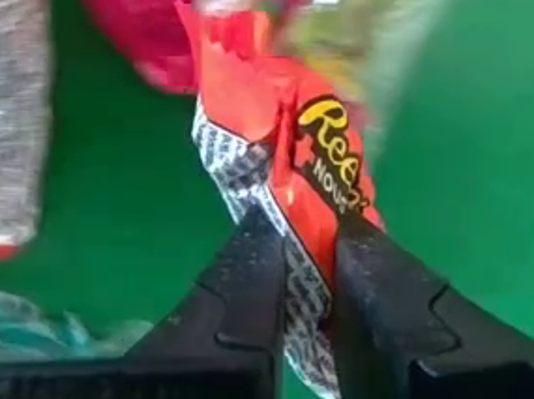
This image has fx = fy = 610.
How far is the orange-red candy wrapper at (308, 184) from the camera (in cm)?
10.7
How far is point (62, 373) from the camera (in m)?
0.035
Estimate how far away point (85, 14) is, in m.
0.134
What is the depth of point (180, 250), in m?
0.146
